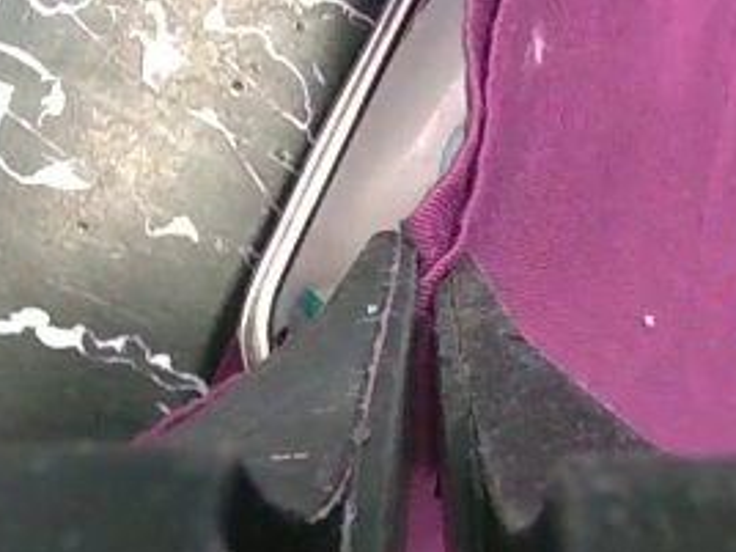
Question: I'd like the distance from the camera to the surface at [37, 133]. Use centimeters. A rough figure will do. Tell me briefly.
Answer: I'd say 28 cm.

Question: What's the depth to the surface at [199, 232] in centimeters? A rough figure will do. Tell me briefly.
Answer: Maybe 29 cm.

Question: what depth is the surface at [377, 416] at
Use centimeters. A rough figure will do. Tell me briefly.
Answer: The surface at [377, 416] sits about 10 cm away.

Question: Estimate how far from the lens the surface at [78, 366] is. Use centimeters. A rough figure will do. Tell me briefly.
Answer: I'd say 29 cm.

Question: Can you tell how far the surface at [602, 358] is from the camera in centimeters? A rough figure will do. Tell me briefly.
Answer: I'd say 26 cm.

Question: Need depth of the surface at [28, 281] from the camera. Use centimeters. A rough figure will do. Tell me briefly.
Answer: It's 28 cm away.

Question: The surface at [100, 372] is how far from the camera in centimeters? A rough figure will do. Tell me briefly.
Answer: Somewhere near 29 cm.

